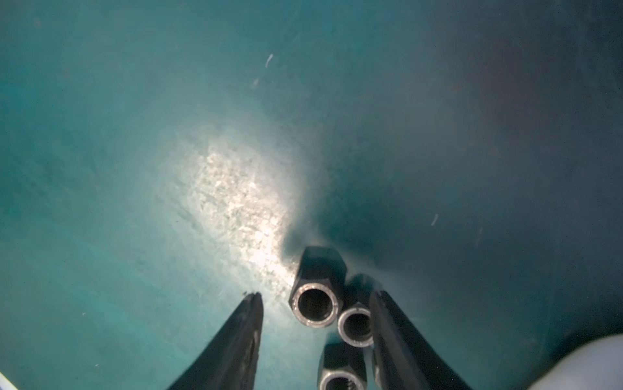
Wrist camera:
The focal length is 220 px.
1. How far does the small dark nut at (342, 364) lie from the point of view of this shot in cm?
11.1 centimeters
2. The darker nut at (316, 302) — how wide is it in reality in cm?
2.3 centimeters
